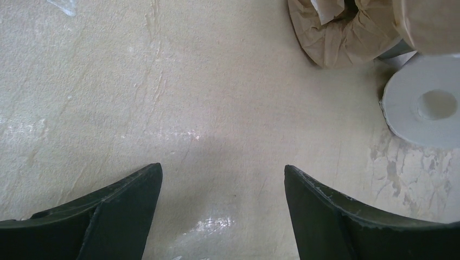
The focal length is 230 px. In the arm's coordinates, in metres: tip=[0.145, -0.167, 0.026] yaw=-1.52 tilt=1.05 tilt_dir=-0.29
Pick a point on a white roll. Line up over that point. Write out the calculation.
White roll: at (420, 100)
Going straight down, the gripper lands at: (204, 168)
Offset right in the picture ≈ 0.249 m
Offset up in the picture ≈ 0.075 m
Picture right, in the arm's axes = (cos(yaw), sin(yaw)) = (cos(-1.52), sin(-1.52)) = (0.051, -0.999)
Picture up, in the arm's axes = (-sin(yaw), cos(yaw)) = (0.999, 0.051)
Move = offset right × picture right + offset up × picture up = 0.249 × (0.051, -0.999) + 0.075 × (0.999, 0.051) = (0.088, -0.245) m
New position = tip + move = (0.145, -0.167) + (0.088, -0.245) = (0.233, -0.412) m
Distance to move = √(0.088² + (-0.245)²) = 0.260 m
Lined up before the move (within 0.02 m)? 0.260 ≥ 0.02, so no
